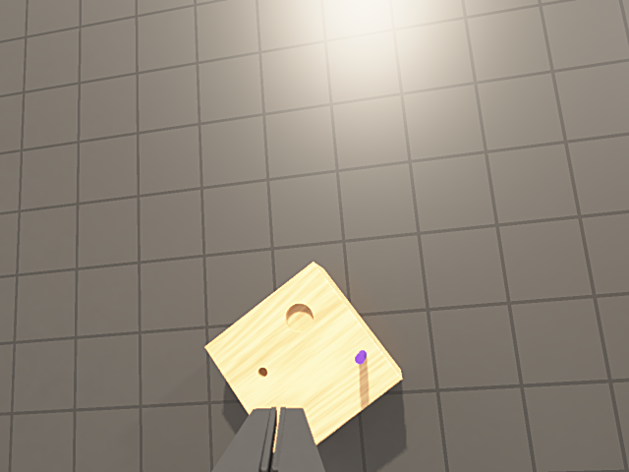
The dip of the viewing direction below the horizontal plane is 77°.
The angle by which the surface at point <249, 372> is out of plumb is 90°.
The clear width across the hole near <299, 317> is 0.6 in.
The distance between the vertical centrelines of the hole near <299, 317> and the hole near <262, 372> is 1.3 in.
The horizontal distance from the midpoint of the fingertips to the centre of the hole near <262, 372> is 1.2 in.
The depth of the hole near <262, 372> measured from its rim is 0.2 in.
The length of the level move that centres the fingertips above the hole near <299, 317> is 1.1 in.
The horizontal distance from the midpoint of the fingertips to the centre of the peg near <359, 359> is 0.7 in.
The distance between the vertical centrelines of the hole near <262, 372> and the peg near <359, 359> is 1.9 in.
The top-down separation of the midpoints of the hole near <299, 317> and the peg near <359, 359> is 1.4 in.
